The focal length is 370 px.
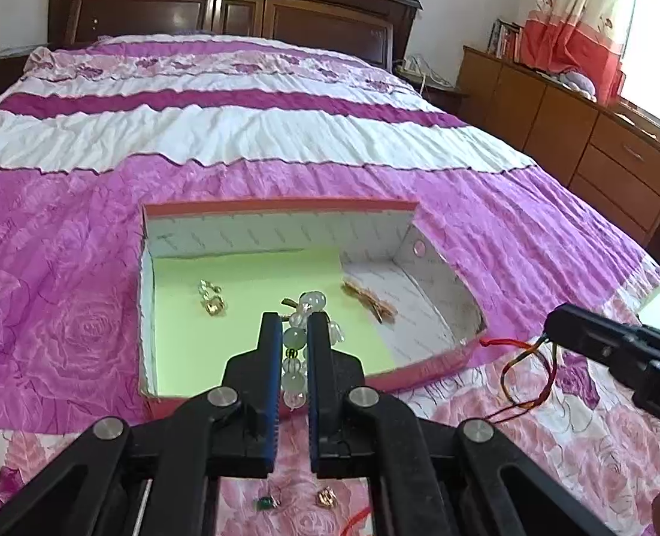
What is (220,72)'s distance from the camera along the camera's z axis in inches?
39.31

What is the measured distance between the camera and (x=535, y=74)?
157.4 centimetres

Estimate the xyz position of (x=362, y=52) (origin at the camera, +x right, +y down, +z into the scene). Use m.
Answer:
(0.197, -1.145, 1.728)

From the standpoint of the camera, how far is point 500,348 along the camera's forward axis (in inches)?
13.50

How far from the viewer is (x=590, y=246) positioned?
1.987ft

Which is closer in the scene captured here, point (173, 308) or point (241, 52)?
point (173, 308)

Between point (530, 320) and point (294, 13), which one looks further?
point (294, 13)

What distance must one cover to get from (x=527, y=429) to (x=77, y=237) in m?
0.470

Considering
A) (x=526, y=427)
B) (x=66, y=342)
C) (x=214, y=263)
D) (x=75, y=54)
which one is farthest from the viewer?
(x=75, y=54)

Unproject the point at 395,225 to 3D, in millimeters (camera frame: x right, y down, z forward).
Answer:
(70, -44, 384)

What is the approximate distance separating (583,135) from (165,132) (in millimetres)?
1765

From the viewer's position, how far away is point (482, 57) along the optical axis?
189.9cm

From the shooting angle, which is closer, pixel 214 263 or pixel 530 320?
pixel 214 263

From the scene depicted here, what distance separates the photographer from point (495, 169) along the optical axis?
2.730 feet

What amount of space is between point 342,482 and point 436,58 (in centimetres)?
241.9

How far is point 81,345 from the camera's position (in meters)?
0.242

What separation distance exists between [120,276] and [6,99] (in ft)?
2.585

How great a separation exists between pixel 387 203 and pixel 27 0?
2.117 meters

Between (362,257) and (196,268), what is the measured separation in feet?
0.593

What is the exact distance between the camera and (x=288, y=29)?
154.6cm

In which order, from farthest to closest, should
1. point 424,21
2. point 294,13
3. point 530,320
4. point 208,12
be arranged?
point 424,21, point 294,13, point 208,12, point 530,320

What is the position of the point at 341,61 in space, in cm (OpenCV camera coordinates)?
(6.9, -90.4, 143.9)

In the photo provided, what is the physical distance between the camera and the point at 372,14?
1686 millimetres
